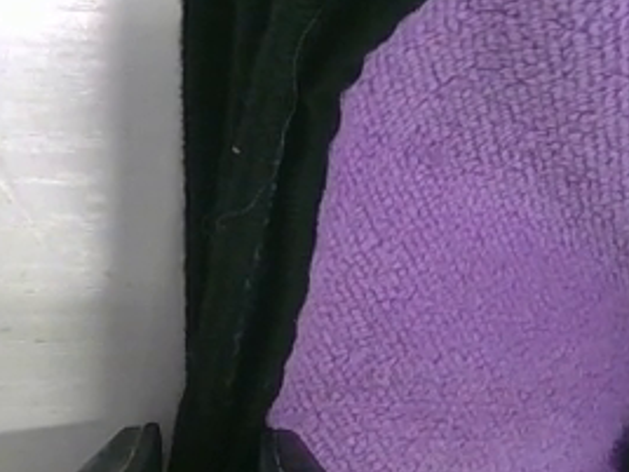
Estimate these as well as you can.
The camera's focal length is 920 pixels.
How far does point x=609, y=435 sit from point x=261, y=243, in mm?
96
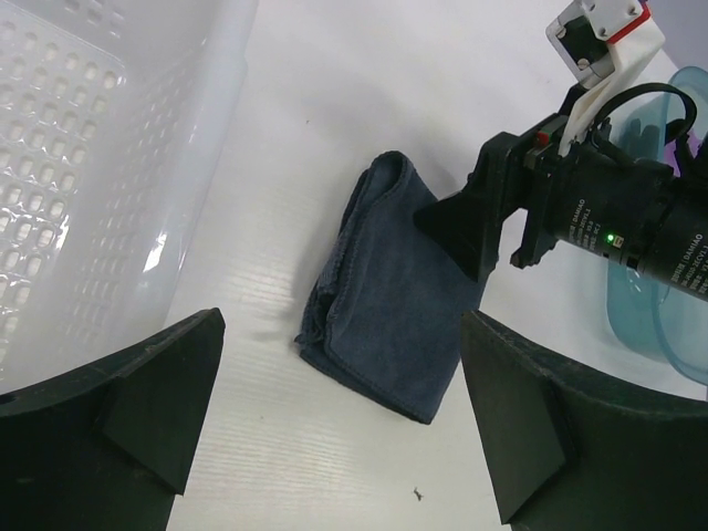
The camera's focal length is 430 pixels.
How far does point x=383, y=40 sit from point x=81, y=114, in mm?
231
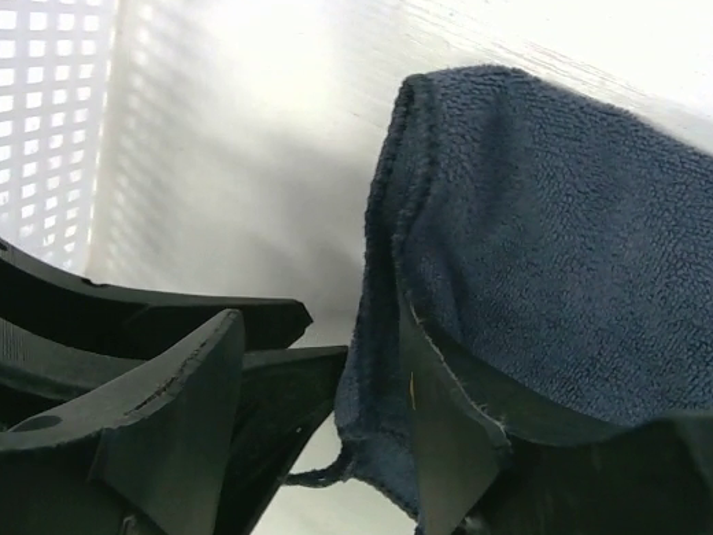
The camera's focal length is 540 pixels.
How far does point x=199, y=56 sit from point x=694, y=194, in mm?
186
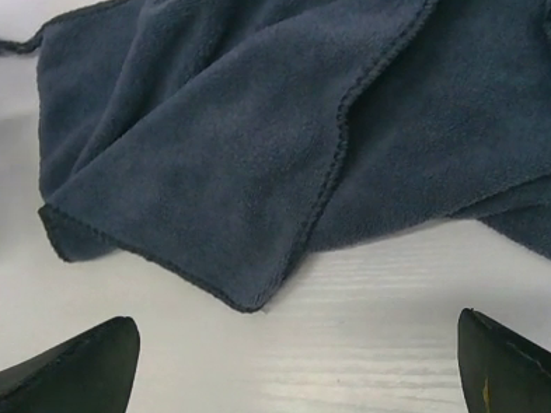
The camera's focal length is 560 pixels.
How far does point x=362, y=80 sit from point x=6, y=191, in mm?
220
